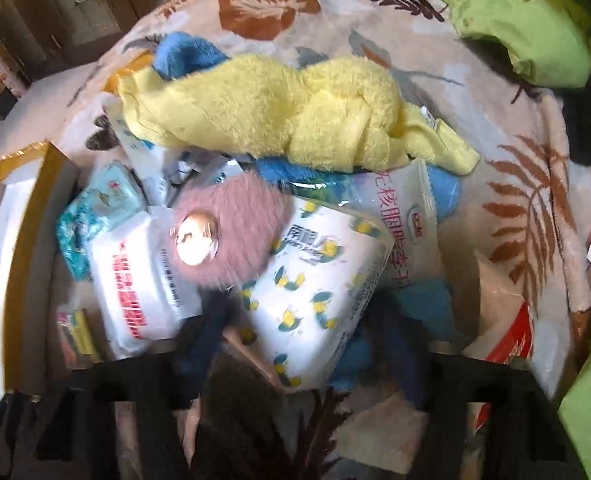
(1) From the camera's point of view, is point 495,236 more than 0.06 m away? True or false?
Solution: true
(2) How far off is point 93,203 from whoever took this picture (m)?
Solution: Looks like 0.150 m.
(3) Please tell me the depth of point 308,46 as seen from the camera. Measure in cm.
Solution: Approximately 20.2 cm.
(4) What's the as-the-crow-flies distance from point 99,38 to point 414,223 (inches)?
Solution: About 67.7 in, straight-line.
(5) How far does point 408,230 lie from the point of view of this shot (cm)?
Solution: About 13.3 cm from the camera.
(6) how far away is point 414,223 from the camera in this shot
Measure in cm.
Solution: About 13.3 cm from the camera.
